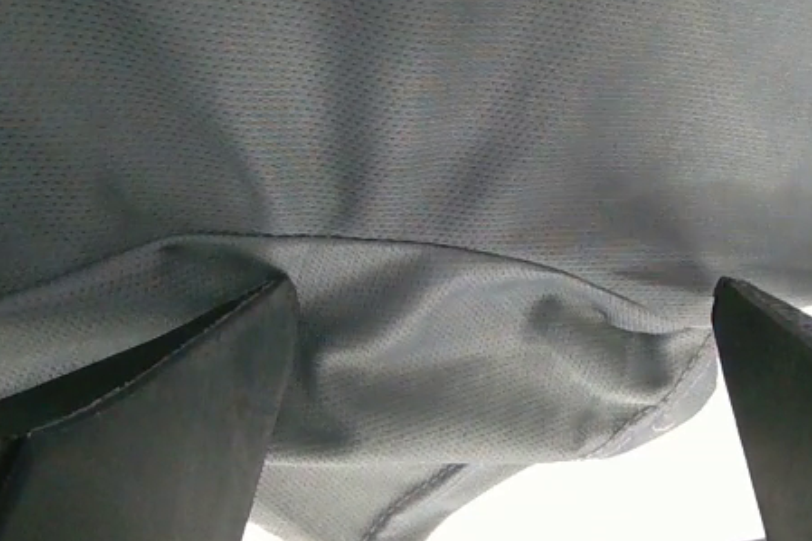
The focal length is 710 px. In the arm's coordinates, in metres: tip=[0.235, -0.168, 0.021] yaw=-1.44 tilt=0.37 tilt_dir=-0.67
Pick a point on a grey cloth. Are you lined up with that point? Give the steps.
Grey cloth: at (505, 37)
Going straight down, the gripper lands at: (474, 247)
Gap right in the image ≈ 0.007 m
Gap up in the image ≈ 0.050 m
Image right, in the arm's axes = (cos(yaw), sin(yaw)) = (cos(-1.44), sin(-1.44)) = (0.130, -0.991)
Image up, in the arm's axes = (-sin(yaw), cos(yaw)) = (0.991, 0.130)
Move = gap right * image right + gap up * image up = 0.007 * (0.130, -0.991) + 0.050 * (0.991, 0.130) = (0.050, 0.000) m
New position = tip + move = (0.235, -0.168) + (0.050, 0.000) = (0.285, -0.168) m
Distance to move = sqrt(0.050^2 + 0.000^2) = 0.050 m
Lined up (within 0.02 m)? 0.050 >= 0.02, so no
